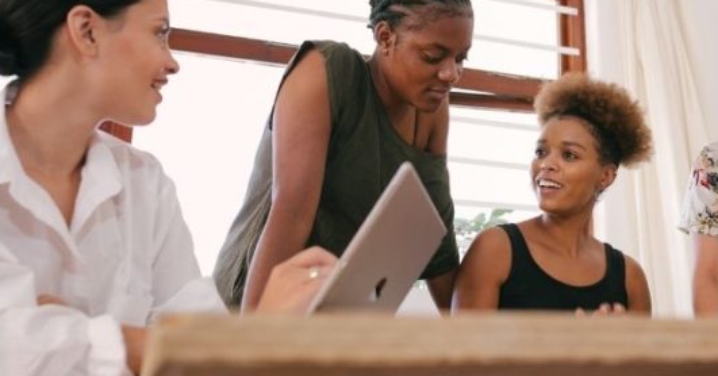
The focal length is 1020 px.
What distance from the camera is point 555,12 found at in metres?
3.61

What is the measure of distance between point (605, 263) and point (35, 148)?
3.62ft

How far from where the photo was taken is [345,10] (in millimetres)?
3357

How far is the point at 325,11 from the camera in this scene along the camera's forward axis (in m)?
3.30

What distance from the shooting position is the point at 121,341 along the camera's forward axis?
0.84 m

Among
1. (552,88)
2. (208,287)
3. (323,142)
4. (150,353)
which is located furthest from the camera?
(552,88)

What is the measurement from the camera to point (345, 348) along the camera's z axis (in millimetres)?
557

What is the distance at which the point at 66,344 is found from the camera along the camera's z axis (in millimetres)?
855

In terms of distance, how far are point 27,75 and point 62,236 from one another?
0.62 ft

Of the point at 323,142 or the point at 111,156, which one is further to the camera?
the point at 323,142

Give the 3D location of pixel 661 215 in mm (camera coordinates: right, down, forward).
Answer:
(998, 91, 3291)

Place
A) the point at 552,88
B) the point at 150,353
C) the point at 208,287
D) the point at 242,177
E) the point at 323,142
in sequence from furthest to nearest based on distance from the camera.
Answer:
1. the point at 242,177
2. the point at 552,88
3. the point at 323,142
4. the point at 208,287
5. the point at 150,353

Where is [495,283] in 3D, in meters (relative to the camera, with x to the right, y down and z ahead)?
(0.24, 0.17, 1.75)

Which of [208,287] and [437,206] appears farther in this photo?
[437,206]

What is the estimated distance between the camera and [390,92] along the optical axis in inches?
68.7

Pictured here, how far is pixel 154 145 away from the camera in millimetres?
2973

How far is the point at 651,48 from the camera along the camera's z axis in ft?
11.2

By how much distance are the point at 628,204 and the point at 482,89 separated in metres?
0.62

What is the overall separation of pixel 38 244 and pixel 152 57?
255mm

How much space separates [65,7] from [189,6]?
2.02 metres

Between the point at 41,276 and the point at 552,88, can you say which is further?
the point at 552,88

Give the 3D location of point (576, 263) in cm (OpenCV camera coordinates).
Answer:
(40, 14, 183)

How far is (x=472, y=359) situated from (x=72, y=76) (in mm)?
702
